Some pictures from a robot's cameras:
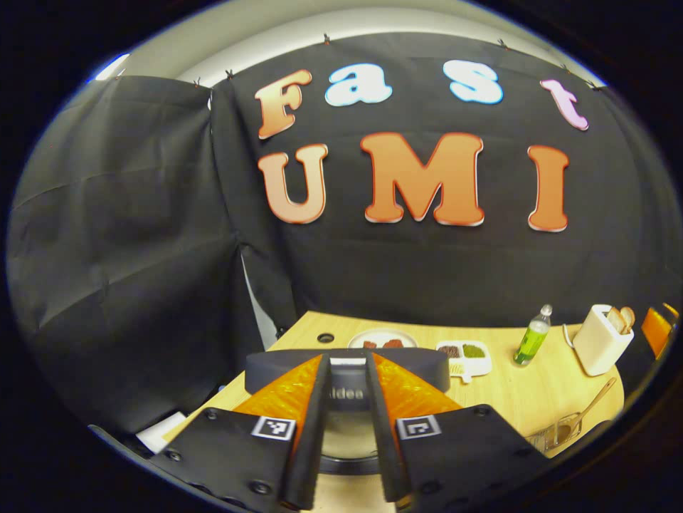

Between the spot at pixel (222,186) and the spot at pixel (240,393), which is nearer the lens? The nearer to the camera, of the spot at pixel (240,393) and the spot at pixel (222,186), is the spot at pixel (240,393).
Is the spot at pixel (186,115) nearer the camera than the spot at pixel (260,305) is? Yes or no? yes
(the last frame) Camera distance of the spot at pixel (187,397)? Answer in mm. The spot at pixel (187,397) lies at roughly 645 mm from the camera.
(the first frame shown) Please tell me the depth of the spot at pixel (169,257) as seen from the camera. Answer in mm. By my estimate, the spot at pixel (169,257) is 681 mm from the camera.
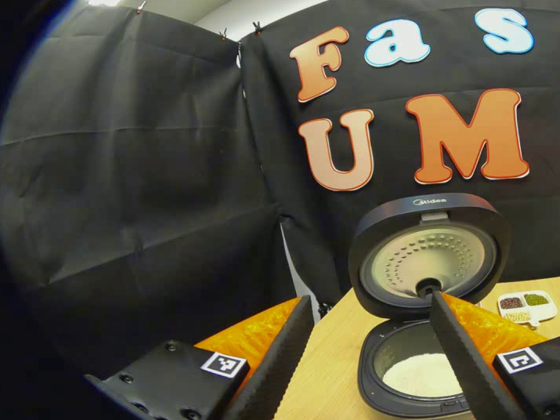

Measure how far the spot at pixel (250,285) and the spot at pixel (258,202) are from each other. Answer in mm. Going straight from the spot at pixel (250,285) to the spot at pixel (258,202) covers 408 mm.
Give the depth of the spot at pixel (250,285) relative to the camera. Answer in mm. The spot at pixel (250,285) is at a depth of 1021 mm.
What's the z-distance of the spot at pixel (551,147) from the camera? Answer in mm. Measured from the camera, the spot at pixel (551,147) is 356 mm away.
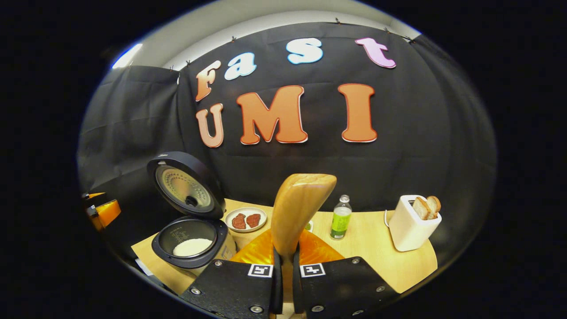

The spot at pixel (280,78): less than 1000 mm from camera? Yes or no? yes
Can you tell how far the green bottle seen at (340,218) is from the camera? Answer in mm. The green bottle seen at (340,218) is at a depth of 384 mm.
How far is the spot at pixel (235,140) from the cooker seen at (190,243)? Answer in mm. The spot at pixel (235,140) and the cooker seen at (190,243) sit about 613 mm from each other.
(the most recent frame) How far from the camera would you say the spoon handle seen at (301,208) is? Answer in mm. The camera sees the spoon handle seen at (301,208) at a depth of 77 mm.
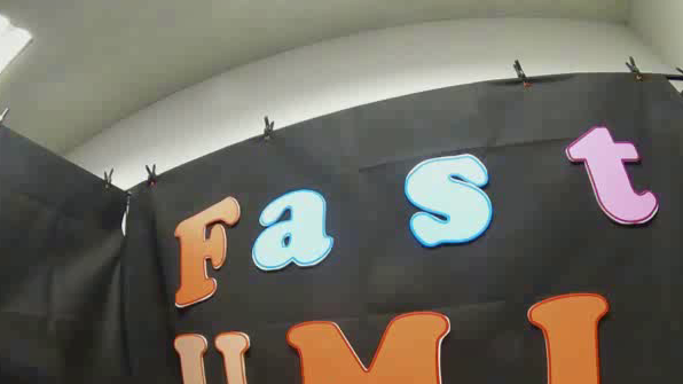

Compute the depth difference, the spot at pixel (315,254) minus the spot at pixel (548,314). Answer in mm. Along the optical axis, the spot at pixel (315,254) is offset behind the spot at pixel (548,314) by 248 mm.
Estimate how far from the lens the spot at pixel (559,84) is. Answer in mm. The distance between the lens and the spot at pixel (559,84) is 861 mm.
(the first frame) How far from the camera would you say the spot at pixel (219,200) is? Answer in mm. From the lens, the spot at pixel (219,200) is about 938 mm away.
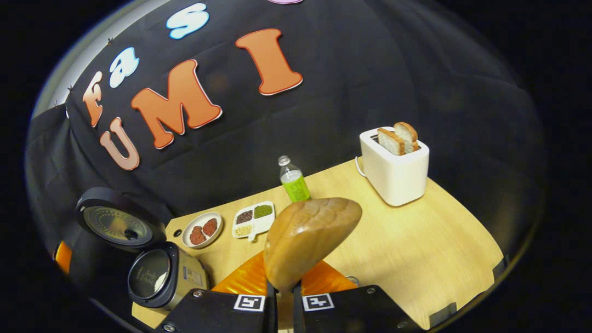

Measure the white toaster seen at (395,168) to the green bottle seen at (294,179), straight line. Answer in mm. A string stretched from the white toaster seen at (395,168) to the green bottle seen at (294,179) would measure 248 mm.
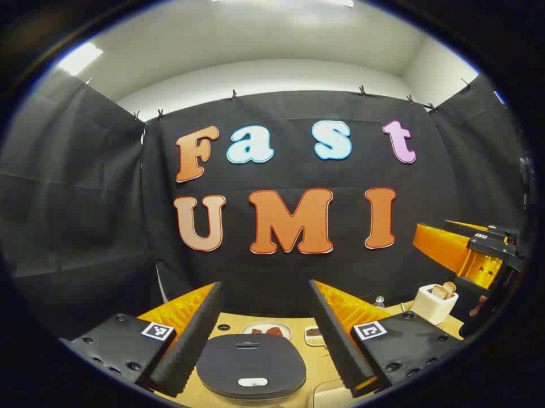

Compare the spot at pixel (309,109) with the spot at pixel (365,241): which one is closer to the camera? Comparing the spot at pixel (309,109) and the spot at pixel (365,241), the smaller distance from the camera belongs to the spot at pixel (365,241).
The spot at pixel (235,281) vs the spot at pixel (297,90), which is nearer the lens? Between the spot at pixel (235,281) and the spot at pixel (297,90), the one more in the foreground is the spot at pixel (235,281).
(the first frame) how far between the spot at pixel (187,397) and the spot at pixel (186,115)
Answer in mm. The real-world distance between the spot at pixel (187,397) and the spot at pixel (186,115) is approximately 1452 mm.
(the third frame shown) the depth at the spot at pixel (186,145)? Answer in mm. The estimated depth of the spot at pixel (186,145) from the camera is 849 mm.
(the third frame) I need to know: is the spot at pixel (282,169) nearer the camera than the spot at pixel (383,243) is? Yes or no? no
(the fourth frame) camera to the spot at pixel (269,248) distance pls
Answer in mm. Seen from the camera, the spot at pixel (269,248) lies at a depth of 870 mm.
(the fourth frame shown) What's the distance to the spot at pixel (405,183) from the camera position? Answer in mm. The depth at the spot at pixel (405,183) is 840 mm.
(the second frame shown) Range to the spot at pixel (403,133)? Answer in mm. Along the camera's viewing axis, the spot at pixel (403,133) is 689 mm out.
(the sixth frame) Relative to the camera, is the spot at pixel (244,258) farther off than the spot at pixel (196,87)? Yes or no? no
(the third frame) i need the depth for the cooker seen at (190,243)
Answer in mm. The cooker seen at (190,243) appears at a camera distance of 315 mm.
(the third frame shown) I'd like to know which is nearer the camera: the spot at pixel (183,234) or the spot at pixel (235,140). Of the spot at pixel (183,234) and the spot at pixel (235,140), the lower depth value goes to the spot at pixel (183,234).
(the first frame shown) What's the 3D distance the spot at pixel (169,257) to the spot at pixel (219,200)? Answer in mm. The spot at pixel (169,257) and the spot at pixel (219,200) sit about 407 mm from each other.
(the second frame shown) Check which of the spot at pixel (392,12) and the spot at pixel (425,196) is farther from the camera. Between the spot at pixel (392,12) and the spot at pixel (425,196), the more distant from the lens is the spot at pixel (392,12).
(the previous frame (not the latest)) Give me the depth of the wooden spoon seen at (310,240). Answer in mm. Along the camera's viewing axis, the wooden spoon seen at (310,240) is 66 mm out.
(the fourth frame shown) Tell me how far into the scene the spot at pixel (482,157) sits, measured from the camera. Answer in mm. The z-distance from the camera to the spot at pixel (482,157) is 801 mm.
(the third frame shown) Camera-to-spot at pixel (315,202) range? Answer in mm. The estimated depth of the spot at pixel (315,202) from the camera is 77 mm.
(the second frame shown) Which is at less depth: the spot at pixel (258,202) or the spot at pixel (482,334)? Between the spot at pixel (258,202) and the spot at pixel (482,334), the one more in the foreground is the spot at pixel (482,334).
